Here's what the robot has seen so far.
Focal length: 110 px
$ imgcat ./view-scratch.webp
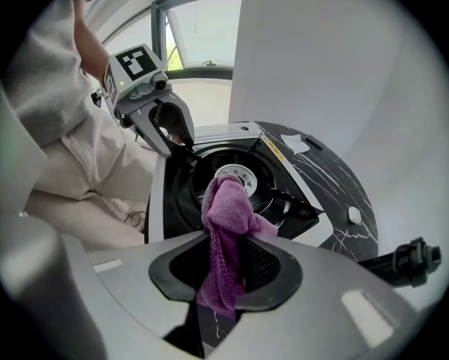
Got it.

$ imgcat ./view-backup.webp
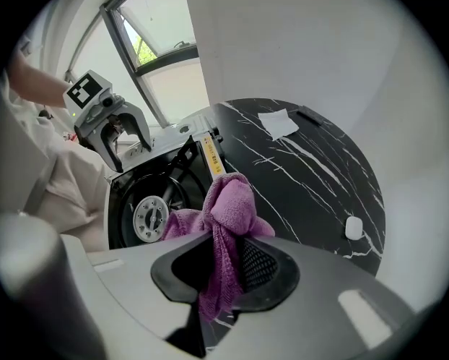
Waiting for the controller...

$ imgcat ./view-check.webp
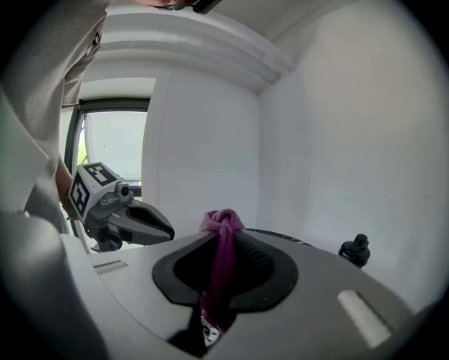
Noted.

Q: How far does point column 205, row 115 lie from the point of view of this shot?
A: Around 80.8 cm.
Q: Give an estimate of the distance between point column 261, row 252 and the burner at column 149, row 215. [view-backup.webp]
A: I'd say 16.2 cm.
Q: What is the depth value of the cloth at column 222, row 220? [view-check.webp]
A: The camera is 10.1 cm from the cloth at column 222, row 220.
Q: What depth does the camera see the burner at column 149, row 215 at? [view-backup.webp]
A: 14.6 cm from the camera.
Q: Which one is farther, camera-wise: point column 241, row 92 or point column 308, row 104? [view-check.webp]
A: It's point column 241, row 92.
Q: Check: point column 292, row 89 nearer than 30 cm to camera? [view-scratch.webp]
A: no
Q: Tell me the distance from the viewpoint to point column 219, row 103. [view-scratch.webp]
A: 96.8 cm or so.
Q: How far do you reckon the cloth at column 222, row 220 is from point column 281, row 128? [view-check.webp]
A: It comes to 103.5 cm.
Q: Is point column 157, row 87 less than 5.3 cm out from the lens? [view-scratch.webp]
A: no
